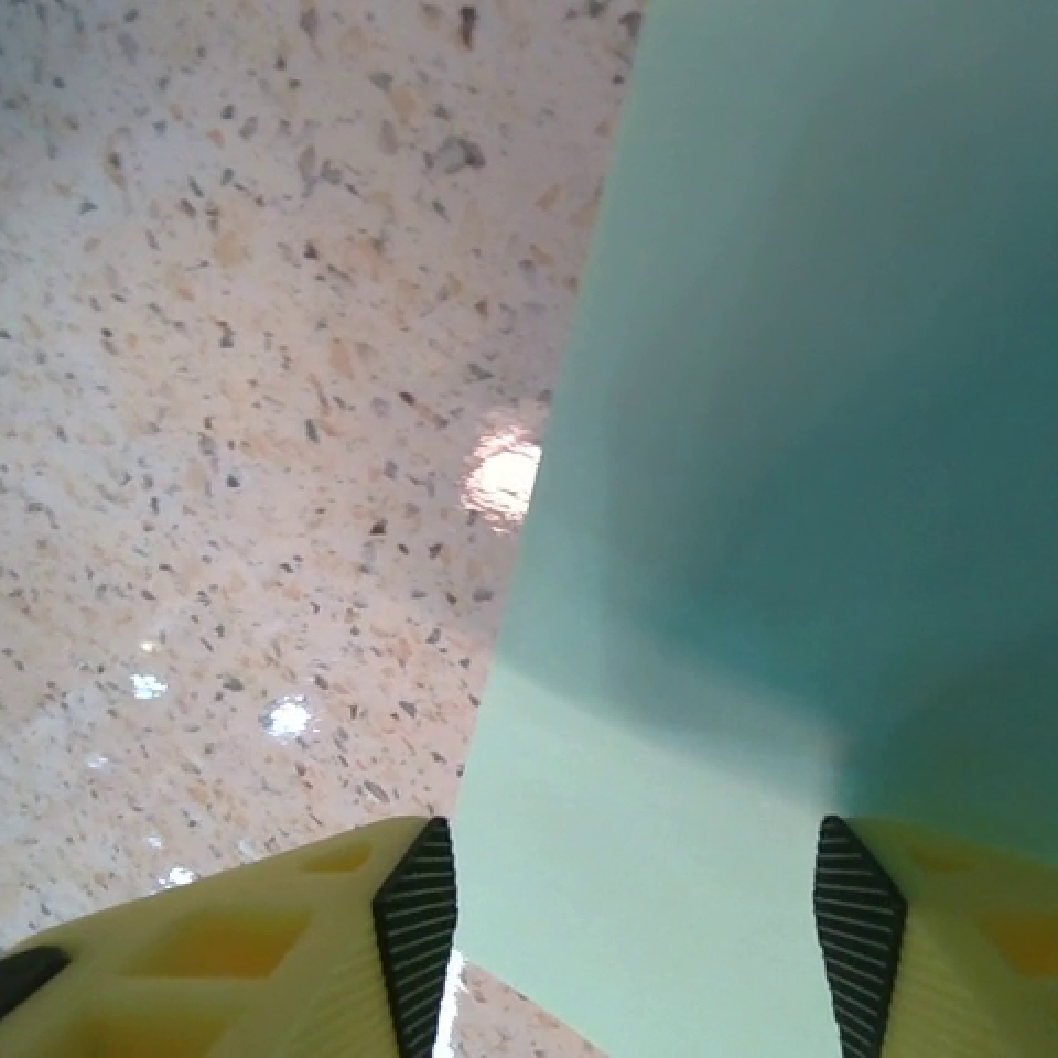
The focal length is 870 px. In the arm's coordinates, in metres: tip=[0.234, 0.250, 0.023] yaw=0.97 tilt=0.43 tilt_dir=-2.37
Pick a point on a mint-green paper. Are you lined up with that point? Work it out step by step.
Mint-green paper: at (924, 523)
Going straight down, the gripper lands at: (688, 773)
Error right in the picture ≈ 0.024 m
Error up in the picture ≈ 0.037 m
Picture right, in the arm's axes = (cos(yaw), sin(yaw)) = (cos(0.97), sin(0.97)) = (0.565, 0.825)
Picture up, in the arm's axes = (-sin(yaw), cos(yaw)) = (-0.825, 0.565)
Move = error right × picture right + error up × picture up = 0.024 × (0.565, 0.825) + 0.037 × (-0.825, 0.565) = (-0.017, 0.041) m
Goal = tip + move = (0.234, 0.250) + (-0.017, 0.041) = (0.217, 0.291) m
Length of the move = √((-0.017)² + 0.041²) = 0.044 m
Lined up (within 0.02 m)? 0.044 ≥ 0.02, so no
